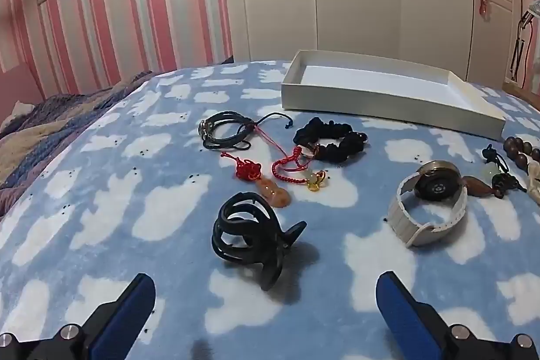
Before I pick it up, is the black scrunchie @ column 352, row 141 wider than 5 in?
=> nope
